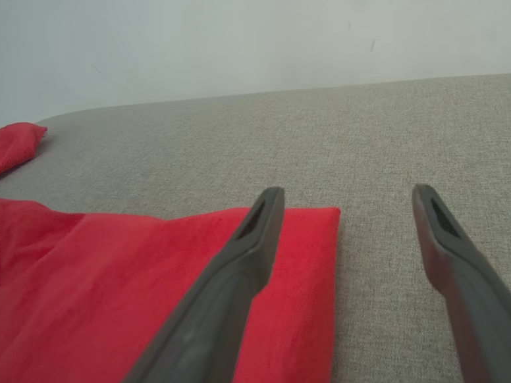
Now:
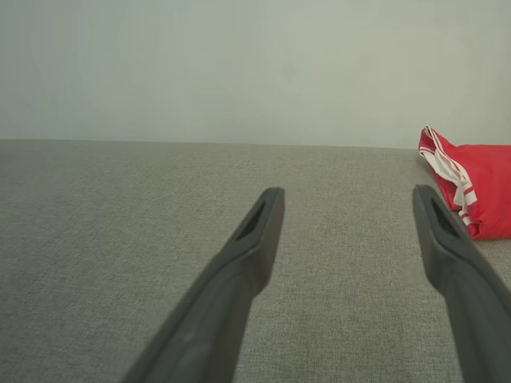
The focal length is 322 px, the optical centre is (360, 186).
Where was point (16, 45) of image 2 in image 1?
[79, 13]
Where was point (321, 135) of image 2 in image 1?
[395, 69]
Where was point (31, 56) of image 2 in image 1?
[94, 23]
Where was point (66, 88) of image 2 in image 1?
[132, 51]
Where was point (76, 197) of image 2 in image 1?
[127, 168]
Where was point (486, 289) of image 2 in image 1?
on the gripper
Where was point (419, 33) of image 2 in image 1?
out of view
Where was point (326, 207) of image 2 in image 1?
[406, 165]
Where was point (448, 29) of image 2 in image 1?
out of view
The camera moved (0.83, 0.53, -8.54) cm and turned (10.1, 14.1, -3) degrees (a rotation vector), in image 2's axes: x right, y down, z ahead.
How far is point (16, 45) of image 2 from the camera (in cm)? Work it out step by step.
Same point in image 1: (79, 13)
Lens distortion: too large to triangulate
Depth ≈ 55.5 cm
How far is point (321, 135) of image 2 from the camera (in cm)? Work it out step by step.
Same point in image 1: (395, 69)
Lens distortion: small
With the camera's turn undone = (395, 69) rotated by (-10.1, -14.1, 3) degrees = (320, 130)
Disparity in y = 130 − 135 = -5 px, too small to triangulate
Depth ≈ 62.1 cm
